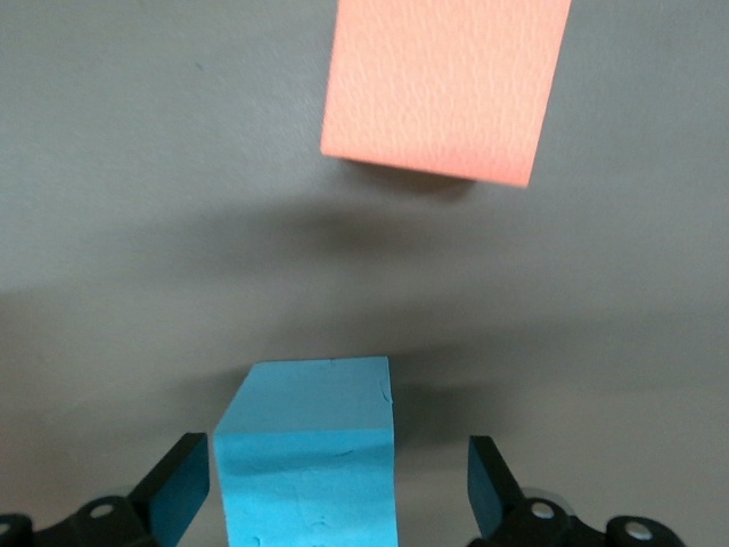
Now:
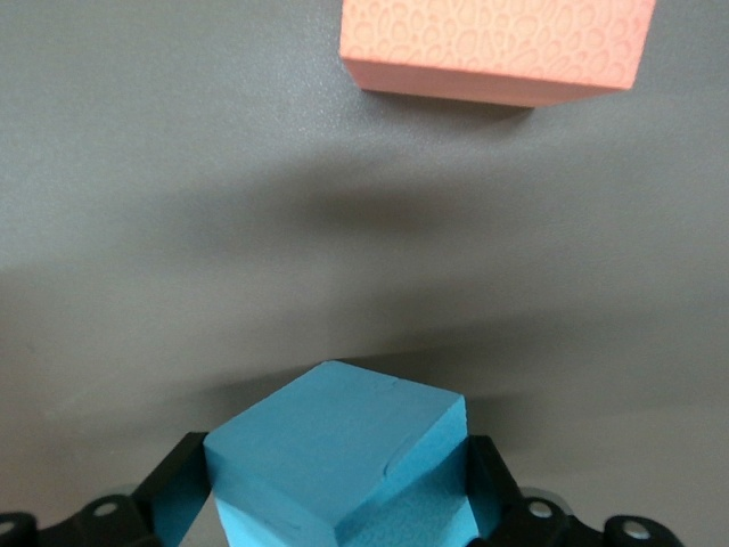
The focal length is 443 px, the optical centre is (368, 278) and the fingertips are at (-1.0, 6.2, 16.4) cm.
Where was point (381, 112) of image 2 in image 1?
[354, 175]
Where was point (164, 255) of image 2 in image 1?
[167, 279]
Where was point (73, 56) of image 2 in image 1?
[102, 117]
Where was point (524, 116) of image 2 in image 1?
[470, 185]
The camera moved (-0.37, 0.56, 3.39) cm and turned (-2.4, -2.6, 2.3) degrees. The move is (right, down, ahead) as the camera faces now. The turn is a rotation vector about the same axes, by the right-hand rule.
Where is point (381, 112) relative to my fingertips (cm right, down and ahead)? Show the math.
Same point in image 1: (354, 175)
Lens distortion: small
With the camera's turn undone = (354, 175) rotated by (2.4, 2.6, -2.3) degrees = (370, 156)
Parallax in y = 156 - 112 = 44 px
Pixels from centre = 156 - 278 = -122 px
Depth = (focal length * move down - pixels from centre * move ahead) / parallax = (443 * 0.56 - (-122) * 3.39) / 44 = (248.08 - (-413.58)) / 44 = 661.66 / 44 = 15.0 cm
Right of the camera = (x - centre x) * depth / focal length = (381 - 368) * 15.0 / 443 = 0.4 cm
Down from the camera = (y - centre y) * depth / focal length = (112 - 278) * 15.0 / 443 = -5.6 cm
Offset = (right, down, depth) - fingertips = (0.4, -5.6, 15.0) - (-1.0, 6.2, 16.4) = (1.4, -11.8, -1.4) cm
Between the fingers? no
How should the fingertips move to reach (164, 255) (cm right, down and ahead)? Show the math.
Same point in image 1: (167, 279)
Lens distortion: small
With the camera's turn undone = (167, 279) rotated by (2.4, 2.6, -2.3) degrees = (191, 268)
Parallax in x = 191 - 164 = 27 px
Pixels from centre = 191 - 368 = -177 px
Depth = (focal length * move right - pixels from centre * move ahead) / parallax = (443 * (-0.37) - (-177) * 3.39) / 27 = (-163.91 - (-600.03)) / 27 = 436.12 / 27 = 16.2 cm
Right of the camera = (x - centre x) * depth / focal length = (164 - 368) * 16.2 / 443 = -7.5 cm
Down from the camera = (y - centre y) * depth / focal length = (255 - 278) * 16.2 / 443 = -0.8 cm
Offset = (right, down, depth) - fingertips = (-7.5, -0.8, 16.2) - (-1.0, 6.2, 16.4) = (-6.5, -7.0, -0.2) cm
Between the fingers? no
